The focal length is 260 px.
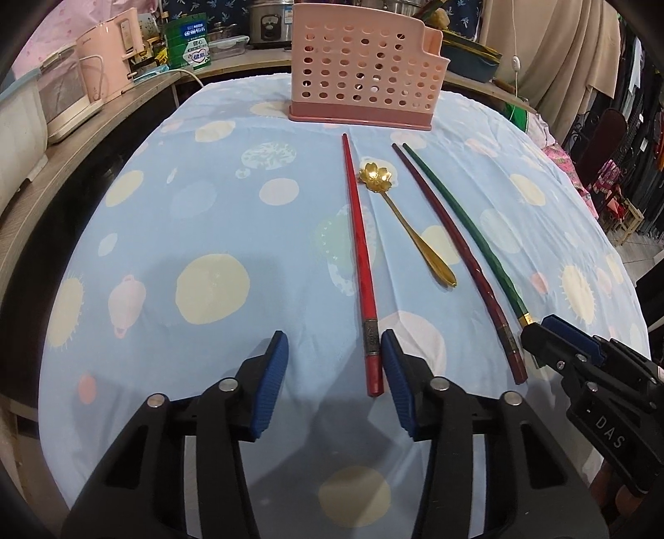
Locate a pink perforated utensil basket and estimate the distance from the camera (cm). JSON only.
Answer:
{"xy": [365, 70], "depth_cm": 21.1}

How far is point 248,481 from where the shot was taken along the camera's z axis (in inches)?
3.26

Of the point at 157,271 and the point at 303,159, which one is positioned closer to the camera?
the point at 157,271

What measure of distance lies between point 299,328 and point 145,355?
9.2cm

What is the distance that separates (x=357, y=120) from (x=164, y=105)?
0.54 metres

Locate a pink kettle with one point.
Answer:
[108, 54]

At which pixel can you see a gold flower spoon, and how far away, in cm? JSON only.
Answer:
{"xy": [402, 219], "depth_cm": 17.8}

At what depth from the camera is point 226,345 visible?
0.12m

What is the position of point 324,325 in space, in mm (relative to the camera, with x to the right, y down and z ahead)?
(-4, 29, 131)

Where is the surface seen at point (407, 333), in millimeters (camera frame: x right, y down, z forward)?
(40, 35, 131)

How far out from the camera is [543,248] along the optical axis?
0.580ft

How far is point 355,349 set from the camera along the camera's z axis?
4.90 inches

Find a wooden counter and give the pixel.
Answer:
(74, 137)

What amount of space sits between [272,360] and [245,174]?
0.528 feet

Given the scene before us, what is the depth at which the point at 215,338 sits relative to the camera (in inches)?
4.75

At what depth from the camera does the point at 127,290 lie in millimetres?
129

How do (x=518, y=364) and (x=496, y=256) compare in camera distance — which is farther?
(x=496, y=256)

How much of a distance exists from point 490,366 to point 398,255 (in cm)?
9.1

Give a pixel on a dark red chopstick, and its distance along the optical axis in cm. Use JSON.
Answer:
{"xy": [472, 263], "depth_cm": 15.6}

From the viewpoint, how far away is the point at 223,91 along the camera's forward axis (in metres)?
0.33

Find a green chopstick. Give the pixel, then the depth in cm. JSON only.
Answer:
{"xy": [469, 228], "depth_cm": 17.8}

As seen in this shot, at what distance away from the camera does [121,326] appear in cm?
11.5

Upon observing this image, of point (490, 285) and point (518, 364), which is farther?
point (490, 285)
